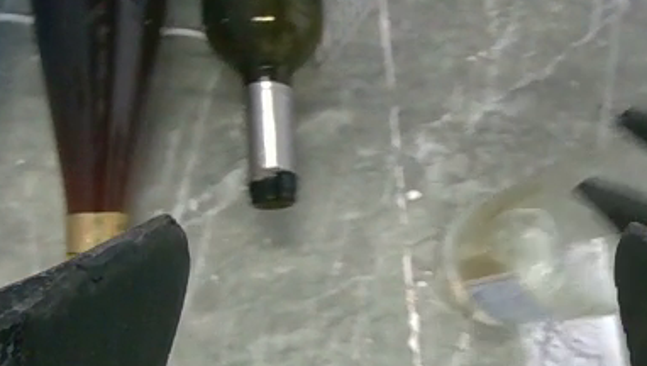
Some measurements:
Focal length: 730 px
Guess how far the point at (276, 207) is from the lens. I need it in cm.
It's about 43.1 cm away.
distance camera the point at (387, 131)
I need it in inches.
It's about 19.8 in away.
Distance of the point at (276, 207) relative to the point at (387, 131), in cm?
I get 11.2 cm.
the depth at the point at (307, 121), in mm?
Roughly 487 mm from the viewpoint.
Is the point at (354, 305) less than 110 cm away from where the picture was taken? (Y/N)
Y
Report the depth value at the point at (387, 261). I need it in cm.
The depth is 47.9 cm.
